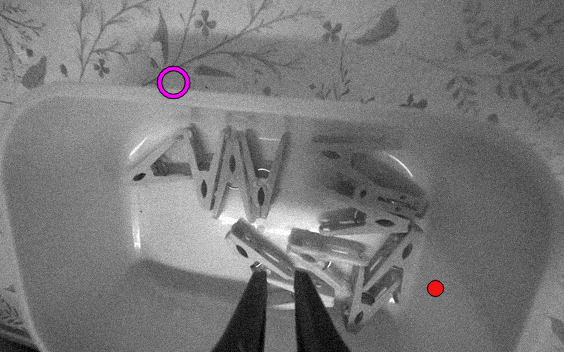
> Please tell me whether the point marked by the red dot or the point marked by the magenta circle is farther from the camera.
The point marked by the magenta circle
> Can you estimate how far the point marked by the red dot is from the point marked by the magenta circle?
21.7 cm
